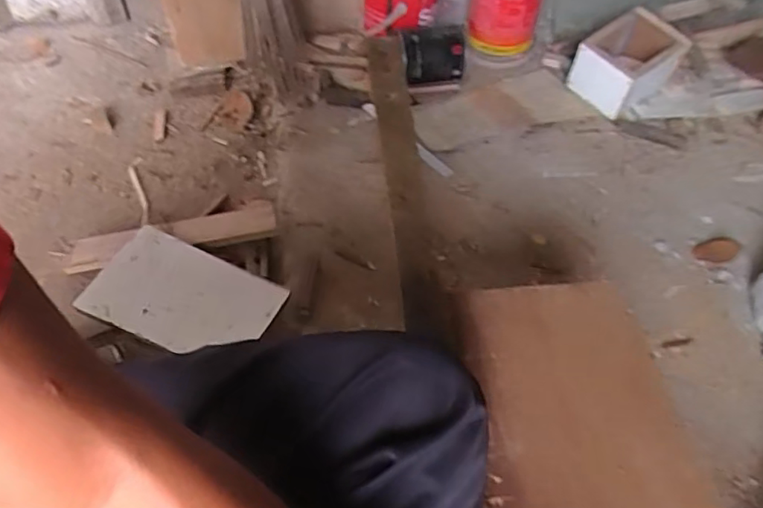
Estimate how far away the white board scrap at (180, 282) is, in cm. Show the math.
Endpoints: (106, 265), (261, 337)
Actual span: about 24.2 cm
Span in the image = sqrt((261 - 106)^2 + (337 - 265)^2) = 171 px
Focal length: about 580 px
Distance from the camera = focal length * actual span / span in the image = 580 * 24.2 / 171 = 82.1 cm
